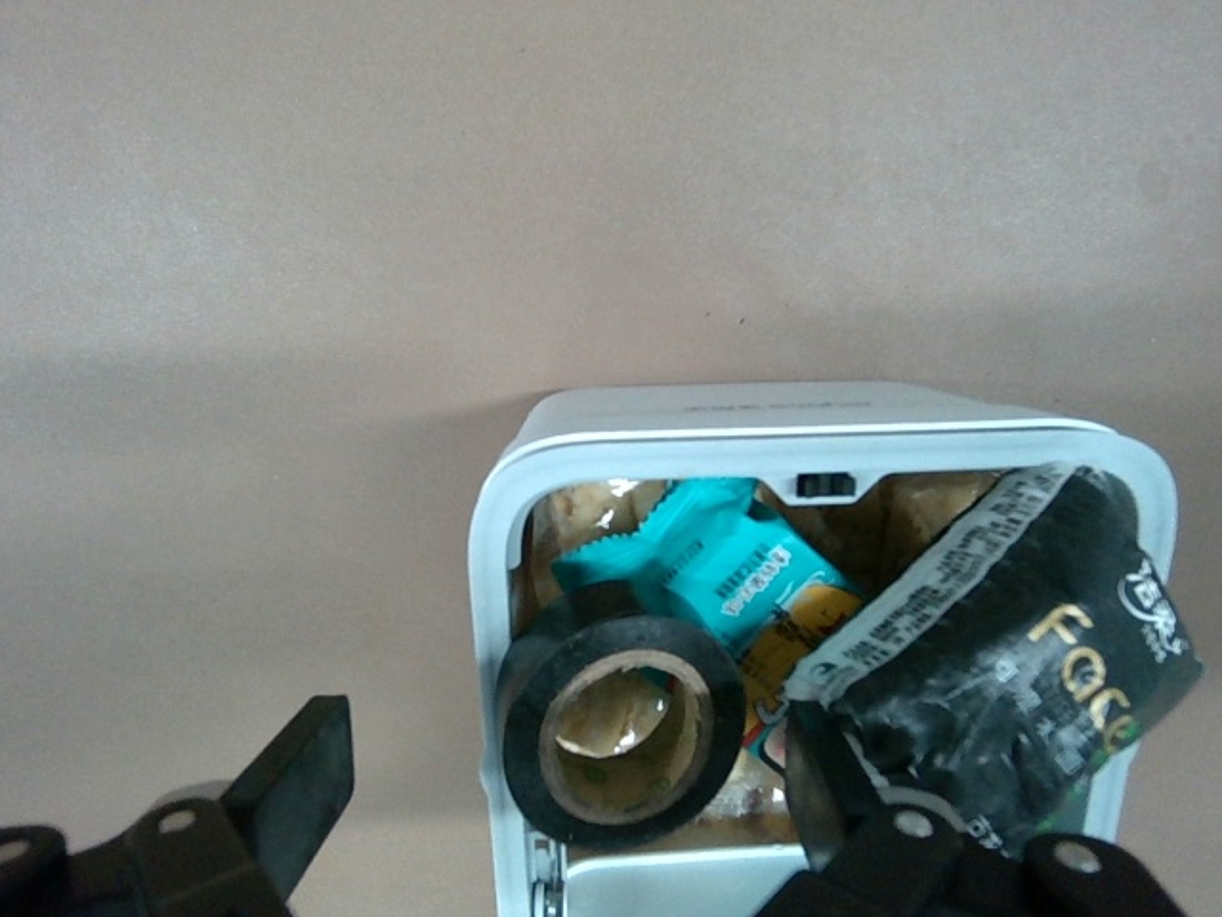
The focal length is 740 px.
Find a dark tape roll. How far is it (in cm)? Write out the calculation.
Position in the image: (621, 801)
Opposite edges: (504, 661), (718, 786)
Span in the image = √((718 − 504)² + (786 − 661)²) = 248 px
Physical span ≈ 5.3 cm
Distance from the camera = focal length × physical span / span in the image = 740 × 5.3 / 248 = 15.8 cm
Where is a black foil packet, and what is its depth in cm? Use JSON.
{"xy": [1028, 648], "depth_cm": 14.1}
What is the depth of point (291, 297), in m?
0.253
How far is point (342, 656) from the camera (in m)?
0.286
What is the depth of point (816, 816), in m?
0.128
